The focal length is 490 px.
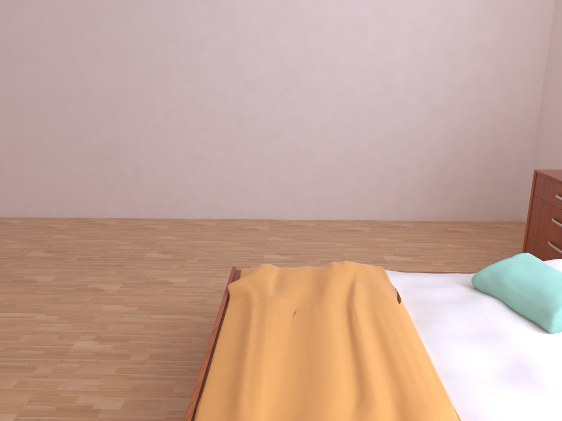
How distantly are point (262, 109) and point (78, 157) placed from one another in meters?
1.57

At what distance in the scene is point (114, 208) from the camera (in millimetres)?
4141

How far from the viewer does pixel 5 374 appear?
6.66 feet

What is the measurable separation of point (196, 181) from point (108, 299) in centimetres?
157

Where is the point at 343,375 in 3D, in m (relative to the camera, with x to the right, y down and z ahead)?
(0.19, 0.50, 1.46)

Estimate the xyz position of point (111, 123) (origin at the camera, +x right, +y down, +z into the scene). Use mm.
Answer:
(-1375, -709, 3941)

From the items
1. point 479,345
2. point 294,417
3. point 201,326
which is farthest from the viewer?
point 201,326

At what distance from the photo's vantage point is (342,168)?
399 centimetres

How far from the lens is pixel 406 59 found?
3.75 metres

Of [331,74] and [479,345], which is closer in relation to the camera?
[479,345]

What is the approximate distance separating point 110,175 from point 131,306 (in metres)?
1.78

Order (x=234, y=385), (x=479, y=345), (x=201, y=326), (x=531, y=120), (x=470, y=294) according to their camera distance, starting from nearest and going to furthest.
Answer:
1. (x=234, y=385)
2. (x=479, y=345)
3. (x=470, y=294)
4. (x=201, y=326)
5. (x=531, y=120)

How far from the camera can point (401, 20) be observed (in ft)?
12.0

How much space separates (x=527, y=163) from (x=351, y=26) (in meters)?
1.80

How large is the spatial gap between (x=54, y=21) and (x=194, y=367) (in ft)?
9.92

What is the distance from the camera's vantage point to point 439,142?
392 cm

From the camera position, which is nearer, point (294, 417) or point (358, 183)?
point (294, 417)

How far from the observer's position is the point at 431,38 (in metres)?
3.70

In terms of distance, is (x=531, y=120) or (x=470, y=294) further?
(x=531, y=120)

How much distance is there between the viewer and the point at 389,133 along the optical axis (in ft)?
12.8

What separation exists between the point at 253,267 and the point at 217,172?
3.88 feet

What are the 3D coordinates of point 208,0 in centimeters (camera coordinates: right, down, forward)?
(-54, -158, 367)

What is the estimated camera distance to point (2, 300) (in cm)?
268
